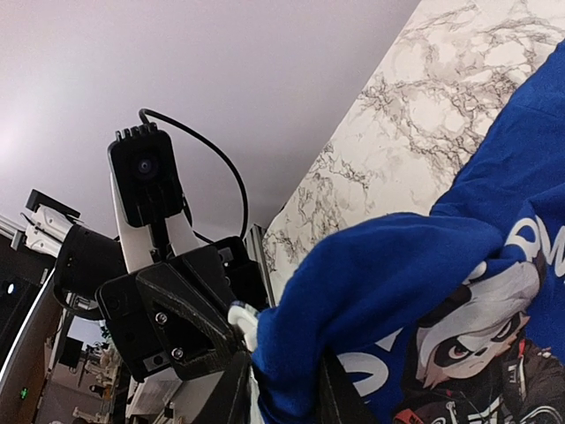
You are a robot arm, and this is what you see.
> Please tell me the depth of pixel [395, 31] as seen from the camera. [millimetres] Just the number.
527
> how far is it pixel [357, 287] to pixel [98, 355]
[millimetres] Just the number.
3569
> Of the two, pixel [184, 100] and pixel [441, 98], which one is farther back?
pixel [184, 100]
> I'm trying to figure out if pixel [357, 287] or pixel [98, 355] is closer to the camera. Which?
pixel [357, 287]
